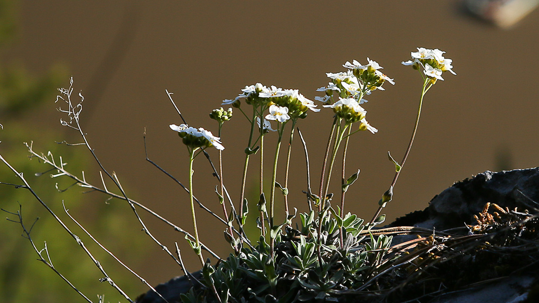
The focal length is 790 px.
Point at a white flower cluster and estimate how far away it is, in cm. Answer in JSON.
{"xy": [275, 102], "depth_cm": 42.4}
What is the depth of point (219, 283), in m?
0.42
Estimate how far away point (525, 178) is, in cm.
51.4
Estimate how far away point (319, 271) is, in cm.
41.6
